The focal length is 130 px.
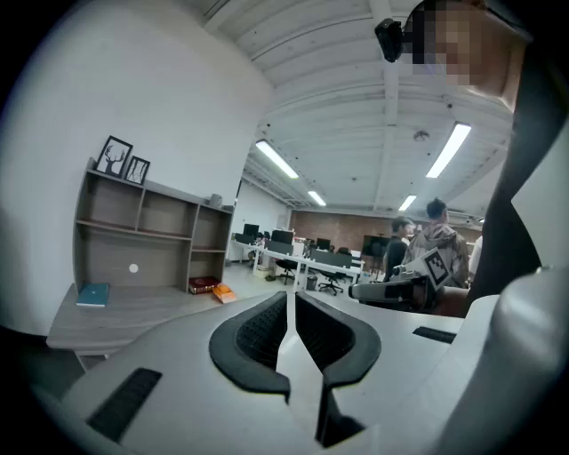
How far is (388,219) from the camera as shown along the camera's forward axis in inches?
159.60

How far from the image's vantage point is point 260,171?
3384 millimetres

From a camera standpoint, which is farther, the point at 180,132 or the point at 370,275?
the point at 370,275

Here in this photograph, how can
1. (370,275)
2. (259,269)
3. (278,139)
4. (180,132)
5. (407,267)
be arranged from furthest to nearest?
1. (370,275)
2. (259,269)
3. (278,139)
4. (180,132)
5. (407,267)

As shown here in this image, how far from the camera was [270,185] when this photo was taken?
4.42 m

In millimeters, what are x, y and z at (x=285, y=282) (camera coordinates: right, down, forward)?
(-41, 1367, 3206)

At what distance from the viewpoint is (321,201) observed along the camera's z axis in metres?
4.23

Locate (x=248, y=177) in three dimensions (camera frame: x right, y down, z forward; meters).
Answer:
(-1.199, -1.543, 3.915)

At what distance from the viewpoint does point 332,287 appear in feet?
10.06

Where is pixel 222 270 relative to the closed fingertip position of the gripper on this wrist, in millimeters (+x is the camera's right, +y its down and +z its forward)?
(-480, 263, 791)

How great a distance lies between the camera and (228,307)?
7.7 cm

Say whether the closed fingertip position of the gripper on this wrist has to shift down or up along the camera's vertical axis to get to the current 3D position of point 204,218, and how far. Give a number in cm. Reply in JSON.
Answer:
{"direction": "up", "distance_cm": 11.8}

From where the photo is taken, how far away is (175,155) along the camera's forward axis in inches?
24.69

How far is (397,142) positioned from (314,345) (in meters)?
2.72

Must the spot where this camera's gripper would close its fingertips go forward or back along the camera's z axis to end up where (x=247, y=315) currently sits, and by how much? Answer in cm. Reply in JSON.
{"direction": "back", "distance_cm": 4.0}

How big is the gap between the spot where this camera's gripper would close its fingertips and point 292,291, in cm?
304.1

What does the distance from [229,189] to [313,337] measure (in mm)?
1117

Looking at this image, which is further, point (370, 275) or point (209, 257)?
point (370, 275)

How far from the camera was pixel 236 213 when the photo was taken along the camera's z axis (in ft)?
13.60

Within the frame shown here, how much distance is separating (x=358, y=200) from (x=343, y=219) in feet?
2.93

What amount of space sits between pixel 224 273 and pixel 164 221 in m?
2.86

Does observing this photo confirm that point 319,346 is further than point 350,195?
No

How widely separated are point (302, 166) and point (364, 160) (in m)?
1.40

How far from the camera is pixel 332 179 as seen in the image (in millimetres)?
3415

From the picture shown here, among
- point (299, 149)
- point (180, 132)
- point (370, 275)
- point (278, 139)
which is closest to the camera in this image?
point (180, 132)

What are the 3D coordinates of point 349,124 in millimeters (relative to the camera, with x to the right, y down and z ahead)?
(910, -1501, 1585)

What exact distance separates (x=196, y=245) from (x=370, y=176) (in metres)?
3.52
